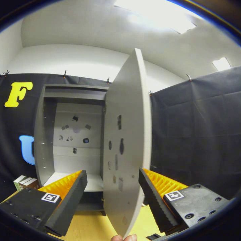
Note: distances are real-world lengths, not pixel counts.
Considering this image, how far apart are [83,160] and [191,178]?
100.1 centimetres

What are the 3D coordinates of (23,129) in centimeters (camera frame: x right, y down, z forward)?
(-85.5, 7.9, 68.5)

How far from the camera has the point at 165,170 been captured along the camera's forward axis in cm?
101.0

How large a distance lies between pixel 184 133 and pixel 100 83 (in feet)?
3.511

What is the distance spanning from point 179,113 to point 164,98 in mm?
300

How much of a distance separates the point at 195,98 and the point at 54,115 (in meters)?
1.235

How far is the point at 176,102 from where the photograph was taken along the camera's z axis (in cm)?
106.1

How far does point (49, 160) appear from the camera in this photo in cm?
57.4

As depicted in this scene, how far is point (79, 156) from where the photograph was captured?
0.737 m

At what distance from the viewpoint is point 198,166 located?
716 mm

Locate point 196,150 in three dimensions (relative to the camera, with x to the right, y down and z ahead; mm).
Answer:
(689, 297, 787)

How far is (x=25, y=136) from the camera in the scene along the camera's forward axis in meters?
0.653

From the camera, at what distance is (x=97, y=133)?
83.3 centimetres

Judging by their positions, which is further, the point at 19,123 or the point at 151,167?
the point at 151,167

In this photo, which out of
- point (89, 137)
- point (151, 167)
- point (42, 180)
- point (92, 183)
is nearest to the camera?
point (42, 180)

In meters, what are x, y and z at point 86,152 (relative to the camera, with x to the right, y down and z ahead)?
(-0.252, 0.276, 0.768)

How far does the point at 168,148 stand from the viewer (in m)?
1.050

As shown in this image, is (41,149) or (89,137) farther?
(89,137)

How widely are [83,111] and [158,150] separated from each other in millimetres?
923

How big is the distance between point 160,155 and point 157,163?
118 millimetres

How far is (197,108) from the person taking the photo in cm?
83.6

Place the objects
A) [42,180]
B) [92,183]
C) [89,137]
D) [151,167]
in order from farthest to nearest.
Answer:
[151,167], [89,137], [92,183], [42,180]

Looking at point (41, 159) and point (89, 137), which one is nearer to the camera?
point (41, 159)
